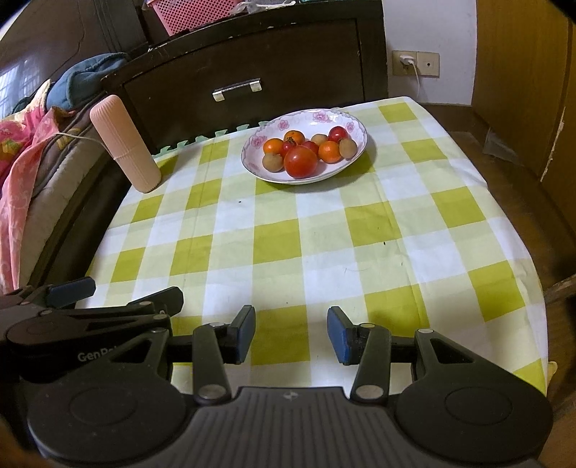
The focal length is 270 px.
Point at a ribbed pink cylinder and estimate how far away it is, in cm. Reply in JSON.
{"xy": [111, 119], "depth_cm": 30.1}
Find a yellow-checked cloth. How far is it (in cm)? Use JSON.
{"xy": [406, 241], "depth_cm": 26.9}
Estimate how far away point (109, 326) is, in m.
0.104
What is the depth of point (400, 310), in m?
0.230
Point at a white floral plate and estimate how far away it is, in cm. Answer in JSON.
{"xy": [310, 122], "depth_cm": 40.7}
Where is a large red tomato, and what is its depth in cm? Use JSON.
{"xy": [301, 161], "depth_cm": 32.5}
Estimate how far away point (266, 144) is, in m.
0.371
